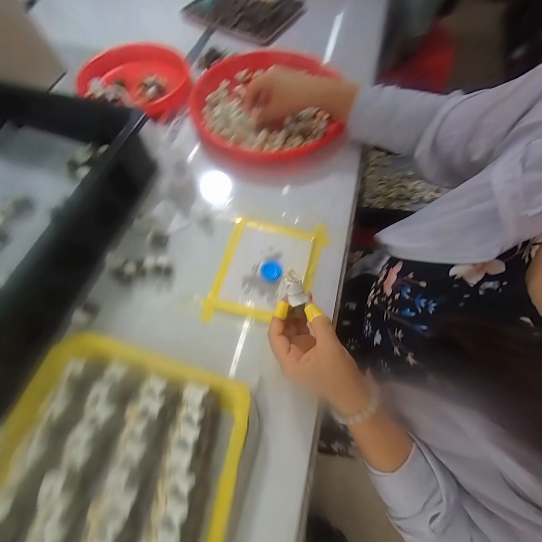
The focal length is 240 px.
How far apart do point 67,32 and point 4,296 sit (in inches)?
56.81

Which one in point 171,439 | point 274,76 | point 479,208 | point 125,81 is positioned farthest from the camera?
point 125,81

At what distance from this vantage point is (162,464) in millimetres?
246

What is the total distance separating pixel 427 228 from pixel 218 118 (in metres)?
0.39

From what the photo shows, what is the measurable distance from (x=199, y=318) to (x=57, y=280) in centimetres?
18.9

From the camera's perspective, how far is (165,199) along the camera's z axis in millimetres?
385

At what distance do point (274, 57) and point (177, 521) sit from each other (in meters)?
0.74

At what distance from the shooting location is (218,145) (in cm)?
40.1

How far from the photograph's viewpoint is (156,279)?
0.34m

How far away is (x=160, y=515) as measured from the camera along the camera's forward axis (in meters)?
0.23

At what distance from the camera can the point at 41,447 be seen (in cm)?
24.8

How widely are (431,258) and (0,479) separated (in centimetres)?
48.8

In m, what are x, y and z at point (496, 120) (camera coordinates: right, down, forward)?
(0.234, -0.156, 0.250)

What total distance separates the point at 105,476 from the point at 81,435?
48 mm

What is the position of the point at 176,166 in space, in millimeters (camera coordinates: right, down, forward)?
(-153, -169, 388)

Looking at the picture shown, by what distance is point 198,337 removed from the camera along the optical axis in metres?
0.31

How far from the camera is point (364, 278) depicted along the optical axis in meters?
0.44

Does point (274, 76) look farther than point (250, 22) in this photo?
No

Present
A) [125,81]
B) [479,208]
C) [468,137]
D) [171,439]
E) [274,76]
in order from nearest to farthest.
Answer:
1. [479,208]
2. [171,439]
3. [468,137]
4. [274,76]
5. [125,81]

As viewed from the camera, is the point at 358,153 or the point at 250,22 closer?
the point at 358,153

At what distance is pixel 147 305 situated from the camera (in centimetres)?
32.6

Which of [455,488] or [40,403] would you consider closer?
[455,488]

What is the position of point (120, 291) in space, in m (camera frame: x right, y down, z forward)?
(-0.206, 0.028, 0.331)
